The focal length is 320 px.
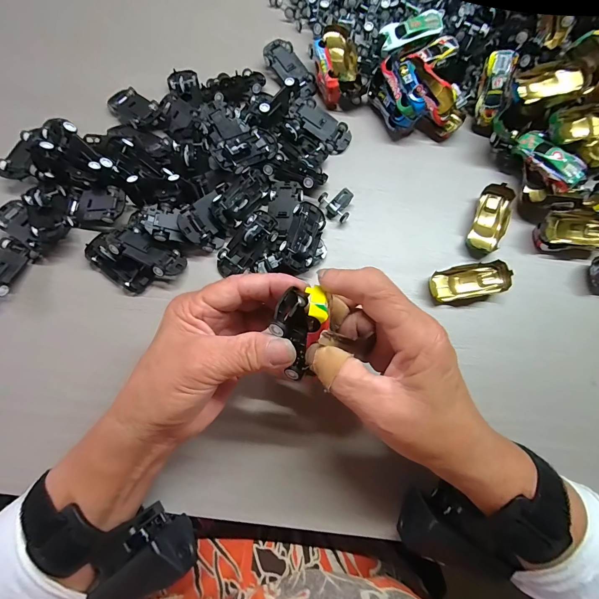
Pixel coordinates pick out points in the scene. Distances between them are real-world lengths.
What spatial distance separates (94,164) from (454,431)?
1.081ft

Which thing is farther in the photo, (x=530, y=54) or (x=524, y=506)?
(x=530, y=54)

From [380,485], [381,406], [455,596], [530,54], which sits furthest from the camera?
[455,596]

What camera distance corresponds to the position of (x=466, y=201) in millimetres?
308

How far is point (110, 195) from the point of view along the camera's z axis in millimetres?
285

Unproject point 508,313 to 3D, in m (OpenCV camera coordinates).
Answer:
(0.184, 0.012, 0.285)

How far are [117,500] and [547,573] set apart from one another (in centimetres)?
25.9

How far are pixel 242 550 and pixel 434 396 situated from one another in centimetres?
21.6

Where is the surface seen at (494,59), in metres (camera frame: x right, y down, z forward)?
(0.183, -0.226, 0.305)

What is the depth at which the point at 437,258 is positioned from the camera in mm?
295

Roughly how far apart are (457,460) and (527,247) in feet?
0.76

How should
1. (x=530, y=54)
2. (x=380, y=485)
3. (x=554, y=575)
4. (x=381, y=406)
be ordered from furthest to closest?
1. (x=530, y=54)
2. (x=380, y=485)
3. (x=554, y=575)
4. (x=381, y=406)

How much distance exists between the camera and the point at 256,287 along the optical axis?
19.4 centimetres

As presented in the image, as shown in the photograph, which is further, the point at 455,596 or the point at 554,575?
the point at 455,596

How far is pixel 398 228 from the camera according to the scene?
303 mm

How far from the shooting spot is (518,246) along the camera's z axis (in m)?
0.30

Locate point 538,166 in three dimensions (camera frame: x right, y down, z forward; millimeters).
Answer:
(221, -123, 299)

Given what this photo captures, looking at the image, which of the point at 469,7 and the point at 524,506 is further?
the point at 469,7

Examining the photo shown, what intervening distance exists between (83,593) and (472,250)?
392 mm

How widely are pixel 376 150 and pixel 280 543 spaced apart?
36.5 centimetres

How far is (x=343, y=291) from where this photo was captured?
0.567ft

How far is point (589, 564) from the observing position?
0.18 m

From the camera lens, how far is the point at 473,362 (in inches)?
11.09
